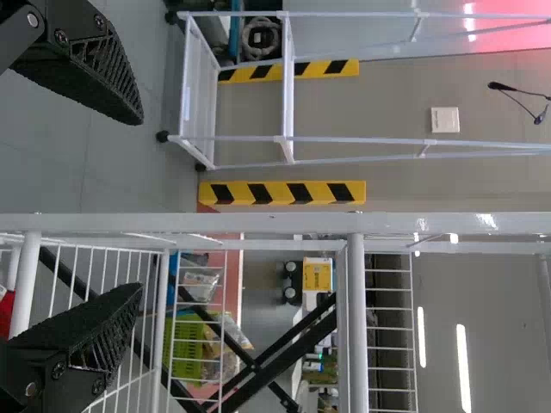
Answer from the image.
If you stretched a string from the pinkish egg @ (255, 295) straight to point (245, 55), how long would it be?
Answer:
not in this picture
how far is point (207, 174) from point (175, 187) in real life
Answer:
roughly 0.19 meters
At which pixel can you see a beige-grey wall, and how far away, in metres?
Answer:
(405, 103), 1.56 meters
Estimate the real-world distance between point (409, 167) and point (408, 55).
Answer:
roughly 0.57 meters
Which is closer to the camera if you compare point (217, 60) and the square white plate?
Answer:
the square white plate
